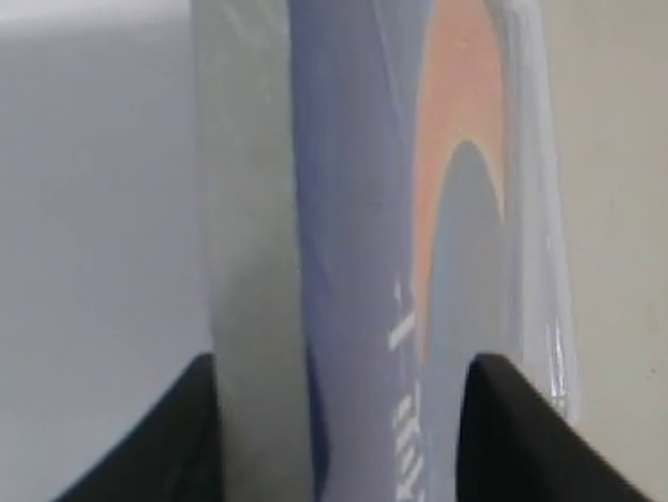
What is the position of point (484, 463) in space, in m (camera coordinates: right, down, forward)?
(0.018, 0.025, 0.106)

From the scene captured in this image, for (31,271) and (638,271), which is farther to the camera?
(638,271)

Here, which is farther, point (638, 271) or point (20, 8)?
point (638, 271)

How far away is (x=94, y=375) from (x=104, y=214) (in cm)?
4.1

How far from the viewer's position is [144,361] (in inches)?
9.40

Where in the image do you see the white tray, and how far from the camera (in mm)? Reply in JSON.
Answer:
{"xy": [6, 149], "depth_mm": 212}

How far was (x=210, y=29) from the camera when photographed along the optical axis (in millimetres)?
95

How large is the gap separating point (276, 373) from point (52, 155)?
0.462 ft

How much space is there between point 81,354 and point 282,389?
14.5 centimetres

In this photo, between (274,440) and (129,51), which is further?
(129,51)

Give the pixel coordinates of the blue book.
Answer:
[382, 239]

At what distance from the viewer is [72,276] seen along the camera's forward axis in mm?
225

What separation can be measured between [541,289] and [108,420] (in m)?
0.16

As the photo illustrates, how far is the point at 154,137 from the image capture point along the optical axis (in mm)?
231

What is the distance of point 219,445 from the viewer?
9.9cm

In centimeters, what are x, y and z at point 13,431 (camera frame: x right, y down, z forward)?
(-7.8, 4.3, 22.2)

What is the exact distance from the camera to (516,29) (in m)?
0.29

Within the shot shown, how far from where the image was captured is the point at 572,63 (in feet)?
1.05

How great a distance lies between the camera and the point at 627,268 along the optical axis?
351 millimetres
